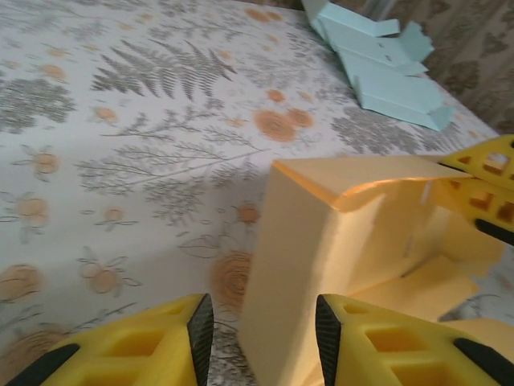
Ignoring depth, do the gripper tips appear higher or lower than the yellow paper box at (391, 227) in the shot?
In the shot, the gripper tips appear lower than the yellow paper box at (391, 227).
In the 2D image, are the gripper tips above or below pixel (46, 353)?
In the 2D image, the gripper tips are above pixel (46, 353).
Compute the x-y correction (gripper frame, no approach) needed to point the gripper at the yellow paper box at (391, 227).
It's 8.7 centimeters to the right and 4.0 centimeters down in the gripper's frame.
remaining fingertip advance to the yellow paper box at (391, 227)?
About 11.0 centimeters, forward only.
